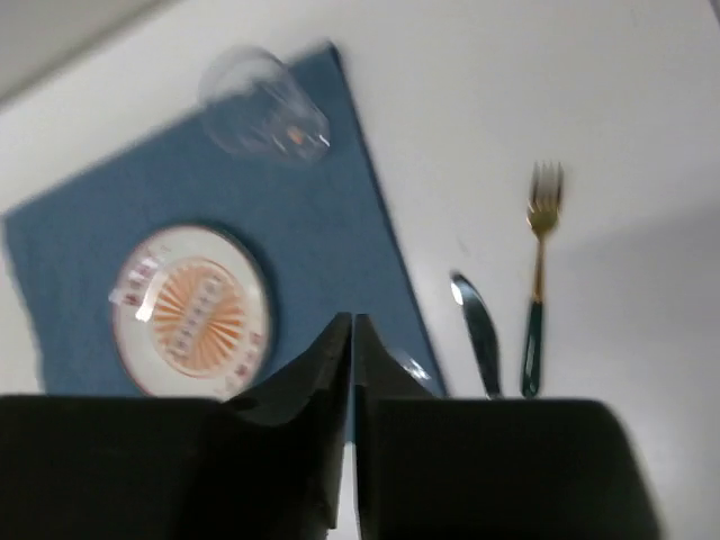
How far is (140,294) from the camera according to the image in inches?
18.52

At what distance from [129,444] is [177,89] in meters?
0.51

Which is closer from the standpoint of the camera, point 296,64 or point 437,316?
point 437,316

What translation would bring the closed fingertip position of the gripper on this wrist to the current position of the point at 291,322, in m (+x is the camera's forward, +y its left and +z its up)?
(0.269, 0.068, -0.033)

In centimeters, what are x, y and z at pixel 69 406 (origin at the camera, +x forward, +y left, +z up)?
(3.3, 2.3, -1.1)

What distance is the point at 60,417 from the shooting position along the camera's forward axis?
0.107 feet

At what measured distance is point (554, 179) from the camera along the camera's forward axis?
353 mm

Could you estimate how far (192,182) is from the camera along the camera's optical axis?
1.485 ft

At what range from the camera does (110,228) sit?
1.596ft

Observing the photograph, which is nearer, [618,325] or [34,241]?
[618,325]

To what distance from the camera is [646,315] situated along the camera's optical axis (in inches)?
13.25

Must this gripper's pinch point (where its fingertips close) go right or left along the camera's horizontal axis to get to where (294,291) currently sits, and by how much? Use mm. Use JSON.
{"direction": "left", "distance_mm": 66}

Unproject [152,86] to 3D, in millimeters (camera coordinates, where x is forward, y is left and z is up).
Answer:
(470, 234, 194)

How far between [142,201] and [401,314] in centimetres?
30.7

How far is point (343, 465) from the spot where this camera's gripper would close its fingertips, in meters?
0.10

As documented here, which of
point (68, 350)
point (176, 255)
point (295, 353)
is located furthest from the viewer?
point (68, 350)

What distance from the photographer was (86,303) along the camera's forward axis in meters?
0.50

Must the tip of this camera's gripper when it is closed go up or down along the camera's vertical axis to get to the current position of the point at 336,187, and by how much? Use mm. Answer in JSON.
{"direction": "up", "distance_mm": 92}

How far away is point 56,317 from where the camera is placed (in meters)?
0.51

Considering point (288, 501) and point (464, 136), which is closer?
point (288, 501)

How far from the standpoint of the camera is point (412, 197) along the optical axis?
0.39 meters

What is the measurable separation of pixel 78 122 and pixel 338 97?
0.32m

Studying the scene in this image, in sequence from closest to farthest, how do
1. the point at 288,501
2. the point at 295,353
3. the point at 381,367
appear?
1. the point at 288,501
2. the point at 381,367
3. the point at 295,353

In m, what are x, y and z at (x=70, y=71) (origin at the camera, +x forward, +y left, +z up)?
(0.507, 0.348, 0.227)

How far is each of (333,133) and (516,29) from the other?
0.579ft

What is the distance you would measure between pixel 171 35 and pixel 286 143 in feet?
0.62

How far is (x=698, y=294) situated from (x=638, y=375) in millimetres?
75
